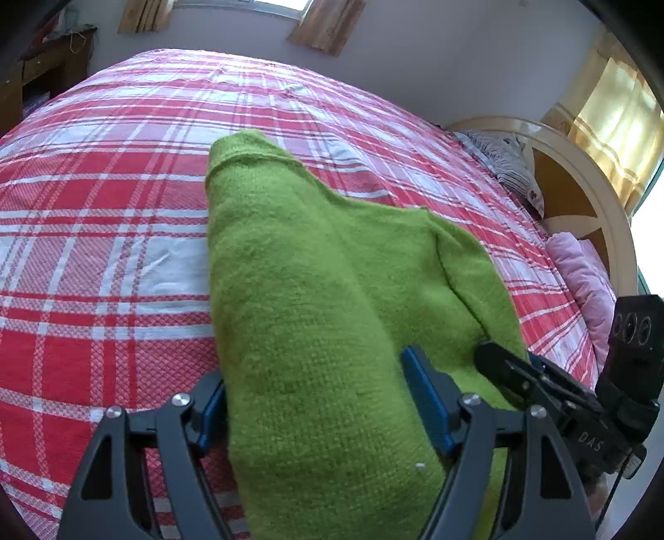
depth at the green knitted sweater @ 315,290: 87mm
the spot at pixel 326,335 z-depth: 78mm
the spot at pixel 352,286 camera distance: 101mm
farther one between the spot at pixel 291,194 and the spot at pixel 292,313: the spot at pixel 291,194
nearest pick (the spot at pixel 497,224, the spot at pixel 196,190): the spot at pixel 196,190
